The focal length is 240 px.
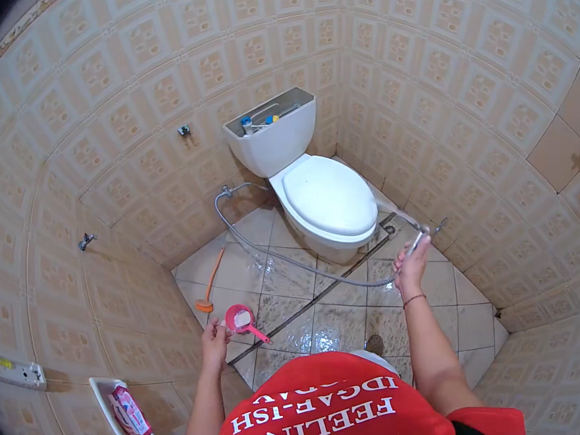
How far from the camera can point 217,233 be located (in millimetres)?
1512

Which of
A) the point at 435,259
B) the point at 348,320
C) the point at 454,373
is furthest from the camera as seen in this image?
the point at 435,259

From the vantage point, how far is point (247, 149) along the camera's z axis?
38.71 inches

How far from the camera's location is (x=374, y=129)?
128.6cm

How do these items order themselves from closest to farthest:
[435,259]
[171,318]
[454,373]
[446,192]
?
1. [454,373]
2. [171,318]
3. [446,192]
4. [435,259]

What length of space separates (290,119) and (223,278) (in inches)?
37.66

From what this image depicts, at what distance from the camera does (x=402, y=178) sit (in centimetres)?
132.6

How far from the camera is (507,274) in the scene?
0.907 m

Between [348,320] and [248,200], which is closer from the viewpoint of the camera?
[348,320]

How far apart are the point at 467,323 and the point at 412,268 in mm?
1151

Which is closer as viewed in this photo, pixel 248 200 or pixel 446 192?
pixel 446 192

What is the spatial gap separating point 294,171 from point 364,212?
400 mm

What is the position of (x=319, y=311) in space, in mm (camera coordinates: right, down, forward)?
(158, 530, 1298)

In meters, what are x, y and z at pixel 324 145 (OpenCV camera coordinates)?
(0.222, -0.487, 1.577)

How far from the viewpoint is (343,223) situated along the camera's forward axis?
3.353 feet

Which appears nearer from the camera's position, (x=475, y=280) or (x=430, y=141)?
(x=430, y=141)

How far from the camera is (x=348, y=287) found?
133.4 cm

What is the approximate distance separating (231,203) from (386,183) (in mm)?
995

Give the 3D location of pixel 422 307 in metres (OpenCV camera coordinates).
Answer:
(0.264, 0.181, 0.414)

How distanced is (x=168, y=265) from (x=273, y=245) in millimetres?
689

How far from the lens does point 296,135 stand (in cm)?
113.9

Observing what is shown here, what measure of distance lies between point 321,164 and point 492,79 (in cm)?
88.1

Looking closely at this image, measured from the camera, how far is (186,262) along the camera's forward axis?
1443 millimetres
